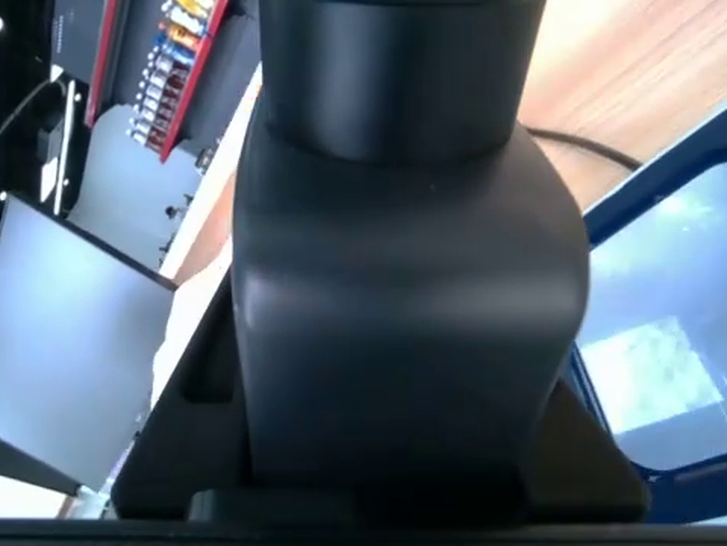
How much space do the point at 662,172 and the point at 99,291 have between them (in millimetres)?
699

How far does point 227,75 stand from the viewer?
6.960 feet

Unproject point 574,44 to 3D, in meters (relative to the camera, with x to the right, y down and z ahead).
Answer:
(0.145, -0.158, 0.360)

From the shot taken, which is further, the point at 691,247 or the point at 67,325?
the point at 67,325

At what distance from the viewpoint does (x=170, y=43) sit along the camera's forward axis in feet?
6.317

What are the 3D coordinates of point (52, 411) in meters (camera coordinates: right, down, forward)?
(-0.507, 0.227, 0.763)

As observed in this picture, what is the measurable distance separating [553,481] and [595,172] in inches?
9.92

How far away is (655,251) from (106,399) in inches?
32.15

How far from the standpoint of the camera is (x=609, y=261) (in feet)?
0.555

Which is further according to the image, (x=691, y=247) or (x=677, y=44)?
(x=677, y=44)

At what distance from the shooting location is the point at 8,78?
404.1cm

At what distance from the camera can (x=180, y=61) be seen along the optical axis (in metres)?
1.971

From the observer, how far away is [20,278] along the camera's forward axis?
63.0 cm

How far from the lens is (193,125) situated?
227.6 centimetres

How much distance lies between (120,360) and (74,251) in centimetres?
19.7

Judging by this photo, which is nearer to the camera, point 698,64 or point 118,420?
point 698,64

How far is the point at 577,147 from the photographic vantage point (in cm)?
31.0
